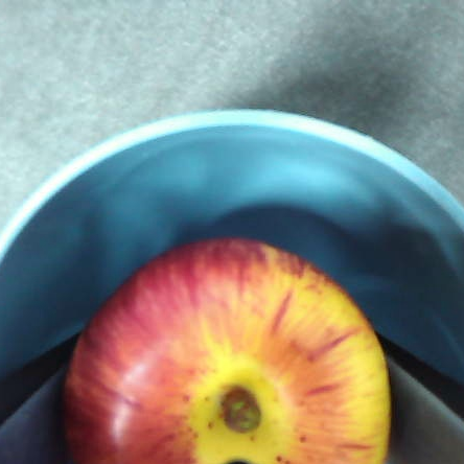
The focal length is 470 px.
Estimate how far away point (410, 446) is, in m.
0.10
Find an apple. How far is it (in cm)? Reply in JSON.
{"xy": [229, 354], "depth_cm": 8.8}
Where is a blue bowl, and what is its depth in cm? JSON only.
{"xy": [305, 185], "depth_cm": 13.1}
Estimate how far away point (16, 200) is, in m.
0.15
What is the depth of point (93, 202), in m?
0.11
